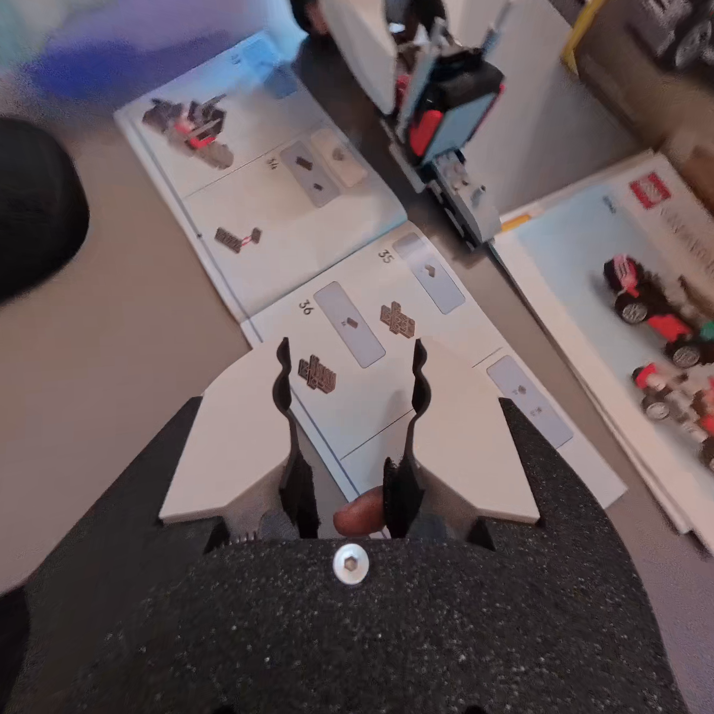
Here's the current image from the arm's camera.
Input: How much distance separates the camera from pixel (486, 174)? [cm]
Output: 19.9
Input: Tell me the distance between pixel (429, 77) and pixel (486, 174). [cm]
Output: 8.0
Input: please estimate depth for pixel (523, 287)
[cm]
Output: 18.0
Input: Tell me the distance from the camera to pixel (467, 368). [cm]
Output: 10.6
Input: Pixel (239, 45) farther than pixel (292, 426) by? [cm]
Output: 14.8
Input: how far is pixel (437, 65) from pixel (523, 287) in real life
[cm]
Output: 11.9
